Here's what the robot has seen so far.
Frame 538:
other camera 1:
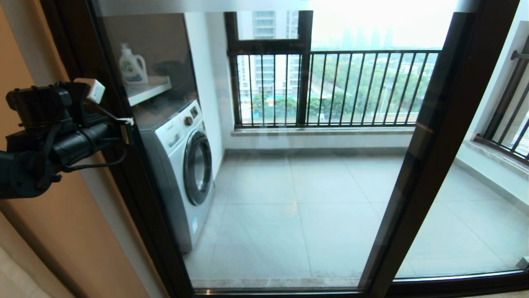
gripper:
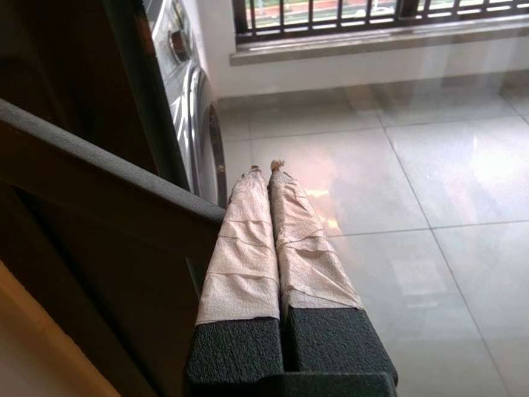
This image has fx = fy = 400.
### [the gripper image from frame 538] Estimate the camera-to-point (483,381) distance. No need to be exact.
Looks like 106 centimetres.

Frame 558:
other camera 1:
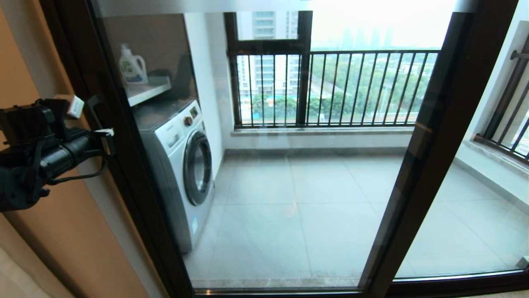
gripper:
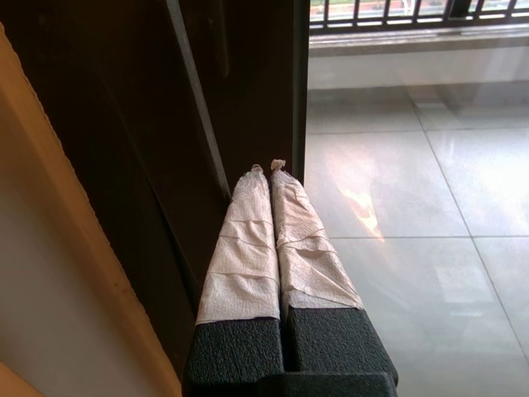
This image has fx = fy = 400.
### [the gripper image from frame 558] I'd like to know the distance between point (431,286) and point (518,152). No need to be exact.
I get 77 centimetres.

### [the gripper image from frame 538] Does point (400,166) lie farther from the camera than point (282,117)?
nope

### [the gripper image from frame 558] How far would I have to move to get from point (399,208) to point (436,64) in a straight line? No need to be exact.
Approximately 72 centimetres.

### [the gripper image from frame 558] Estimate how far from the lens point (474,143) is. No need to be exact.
It's about 168 centimetres away.

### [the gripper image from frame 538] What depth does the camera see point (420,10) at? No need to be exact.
Somewhere near 177 centimetres.

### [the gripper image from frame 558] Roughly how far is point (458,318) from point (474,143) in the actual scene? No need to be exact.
About 82 centimetres.

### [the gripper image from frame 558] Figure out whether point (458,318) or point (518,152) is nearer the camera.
Looks like point (458,318).

